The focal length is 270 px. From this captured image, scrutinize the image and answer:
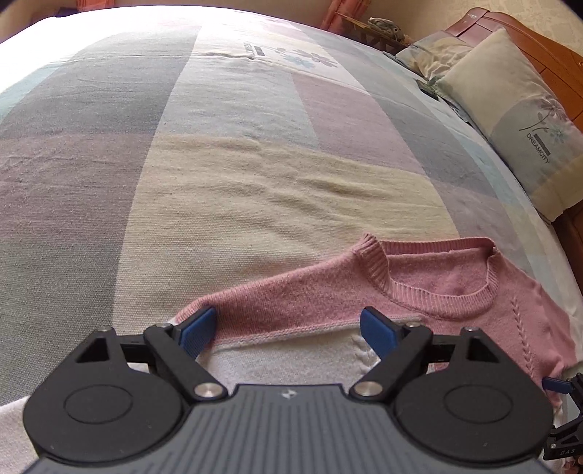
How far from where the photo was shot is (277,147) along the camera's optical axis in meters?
0.26

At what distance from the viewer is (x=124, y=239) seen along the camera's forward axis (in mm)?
159

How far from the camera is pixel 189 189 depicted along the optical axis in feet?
0.65

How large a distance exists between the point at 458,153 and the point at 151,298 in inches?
22.65

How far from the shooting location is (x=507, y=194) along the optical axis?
47.3cm

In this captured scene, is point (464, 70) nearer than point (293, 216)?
No

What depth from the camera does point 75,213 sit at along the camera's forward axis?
0.15 meters

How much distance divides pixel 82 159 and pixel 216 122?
0.459 feet

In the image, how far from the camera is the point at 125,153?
0.20 m

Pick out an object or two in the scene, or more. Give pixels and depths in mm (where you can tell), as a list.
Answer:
- pale pillow (517, 120)
- bed (254, 175): 230 mm
- sweater (437, 295): 218 mm
- wooden headboard (525, 32)

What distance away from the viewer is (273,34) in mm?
580

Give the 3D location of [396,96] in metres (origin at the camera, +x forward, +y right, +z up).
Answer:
(0.530, 0.253, 0.349)

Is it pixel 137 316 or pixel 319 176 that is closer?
pixel 137 316

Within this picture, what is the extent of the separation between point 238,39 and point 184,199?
0.49 metres

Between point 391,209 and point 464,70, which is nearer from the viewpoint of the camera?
point 391,209

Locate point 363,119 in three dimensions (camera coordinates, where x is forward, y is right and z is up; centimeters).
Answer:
(37.4, 11.5, 19.4)

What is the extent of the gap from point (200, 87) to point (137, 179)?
0.18 m

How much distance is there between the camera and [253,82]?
330mm
